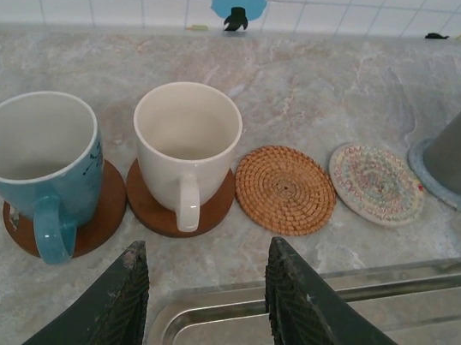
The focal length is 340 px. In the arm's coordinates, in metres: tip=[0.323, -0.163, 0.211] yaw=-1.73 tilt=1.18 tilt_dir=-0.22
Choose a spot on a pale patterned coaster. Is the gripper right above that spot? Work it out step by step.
Pale patterned coaster: at (375, 184)
Spot straight below the gripper: below the picture
Error right in the picture: about 0.213 m
Error up in the picture: about 0.163 m
Picture right, in the arm's axes = (cos(yaw), sin(yaw)) = (cos(-1.73), sin(-1.73)) = (-0.159, -0.987)
Picture up, in the arm's axes = (-sin(yaw), cos(yaw)) = (0.987, -0.159)
Move = error right * picture right + error up * picture up = 0.213 * (-0.159, -0.987) + 0.163 * (0.987, -0.159) = (0.127, -0.236) m
Target = tip + move = (0.323, -0.163) + (0.127, -0.236) = (0.450, -0.399) m
Length of the move = sqrt(0.127^2 + (-0.236)^2) = 0.268 m
Lined up (within 0.02 m)? 0.268 >= 0.02, so no
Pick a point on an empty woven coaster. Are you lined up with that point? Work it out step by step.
Empty woven coaster: at (285, 189)
Spot straight below the gripper: below the picture
Error right in the picture: about 0.110 m
Error up in the picture: about 0.152 m
Picture right, in the arm's axes = (cos(yaw), sin(yaw)) = (cos(-1.73), sin(-1.73)) = (-0.159, -0.987)
Picture up, in the arm's axes = (-sin(yaw), cos(yaw)) = (0.987, -0.159)
Move = error right * picture right + error up * picture up = 0.110 * (-0.159, -0.987) + 0.152 * (0.987, -0.159) = (0.133, -0.133) m
Target = tip + move = (0.323, -0.163) + (0.133, -0.133) = (0.456, -0.296) m
Length of the move = sqrt(0.133^2 + (-0.133)^2) = 0.188 m
Lined up (within 0.02 m)? 0.188 >= 0.02, so no
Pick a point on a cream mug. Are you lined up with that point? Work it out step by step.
Cream mug: at (187, 135)
Spot straight below the gripper: below the picture
Error right in the picture: about 0.001 m
Error up in the picture: about 0.168 m
Picture right, in the arm's axes = (cos(yaw), sin(yaw)) = (cos(-1.73), sin(-1.73)) = (-0.159, -0.987)
Picture up, in the arm's axes = (-sin(yaw), cos(yaw)) = (0.987, -0.159)
Move = error right * picture right + error up * picture up = 0.001 * (-0.159, -0.987) + 0.168 * (0.987, -0.159) = (0.166, -0.028) m
Target = tip + move = (0.323, -0.163) + (0.166, -0.028) = (0.489, -0.191) m
Length of the move = sqrt(0.166^2 + (-0.028)^2) = 0.168 m
Lined up (within 0.02 m)? 0.168 >= 0.02, so no
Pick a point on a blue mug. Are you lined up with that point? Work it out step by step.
Blue mug: at (38, 152)
Spot straight below the gripper: below the picture
Error right in the picture: about -0.122 m
Error up in the picture: about 0.138 m
Picture right, in the arm's axes = (cos(yaw), sin(yaw)) = (cos(-1.73), sin(-1.73)) = (-0.159, -0.987)
Picture up, in the arm's axes = (-sin(yaw), cos(yaw)) = (0.987, -0.159)
Move = error right * picture right + error up * picture up = -0.122 * (-0.159, -0.987) + 0.138 * (0.987, -0.159) = (0.156, 0.098) m
Target = tip + move = (0.323, -0.163) + (0.156, 0.098) = (0.479, -0.065) m
Length of the move = sqrt(0.156^2 + 0.098^2) = 0.184 m
Lined up (within 0.02 m)? 0.184 >= 0.02, so no
